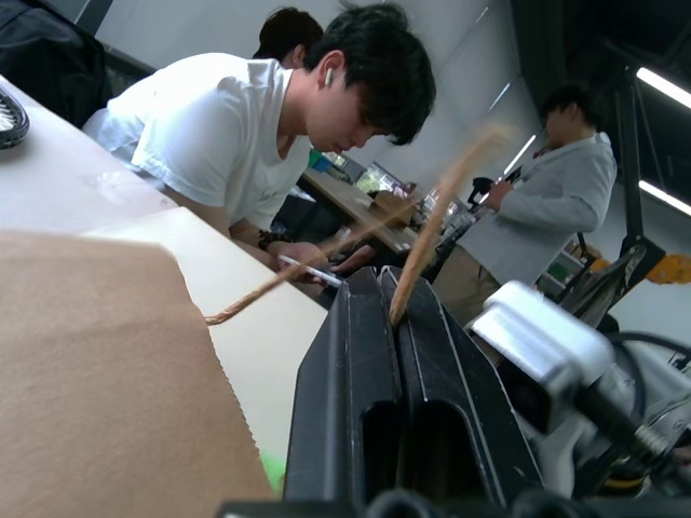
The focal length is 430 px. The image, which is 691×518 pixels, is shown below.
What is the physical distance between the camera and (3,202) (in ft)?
1.103

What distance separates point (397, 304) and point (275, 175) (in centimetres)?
84.9

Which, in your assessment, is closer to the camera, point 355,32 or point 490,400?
point 490,400

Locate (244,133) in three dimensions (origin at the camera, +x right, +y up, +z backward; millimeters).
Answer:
(-172, 217, -725)

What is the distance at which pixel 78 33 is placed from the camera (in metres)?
0.741

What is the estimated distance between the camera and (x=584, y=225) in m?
1.200

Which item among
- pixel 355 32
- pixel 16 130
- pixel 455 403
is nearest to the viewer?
pixel 455 403

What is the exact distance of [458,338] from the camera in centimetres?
6.9

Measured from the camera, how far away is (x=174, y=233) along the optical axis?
506 millimetres

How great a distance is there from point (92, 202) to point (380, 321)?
0.457 metres

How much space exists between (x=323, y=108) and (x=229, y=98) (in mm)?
162

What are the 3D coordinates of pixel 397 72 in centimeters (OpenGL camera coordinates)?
(8.4, 30.3, -68.6)

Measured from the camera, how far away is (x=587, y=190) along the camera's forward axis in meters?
1.223

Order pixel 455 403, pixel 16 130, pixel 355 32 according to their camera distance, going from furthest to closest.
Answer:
1. pixel 355 32
2. pixel 16 130
3. pixel 455 403

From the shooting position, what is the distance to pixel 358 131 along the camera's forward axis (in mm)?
751

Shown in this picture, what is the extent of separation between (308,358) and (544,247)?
4.532 ft

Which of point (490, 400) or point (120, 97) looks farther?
point (120, 97)

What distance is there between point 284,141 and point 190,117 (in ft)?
0.716

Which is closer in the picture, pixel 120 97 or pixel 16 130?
pixel 16 130

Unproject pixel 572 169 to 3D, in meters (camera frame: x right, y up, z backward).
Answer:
(0.685, 0.274, -1.279)

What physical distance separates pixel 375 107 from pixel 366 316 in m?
0.695

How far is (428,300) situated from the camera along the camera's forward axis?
0.075m

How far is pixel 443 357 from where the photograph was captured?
64 millimetres
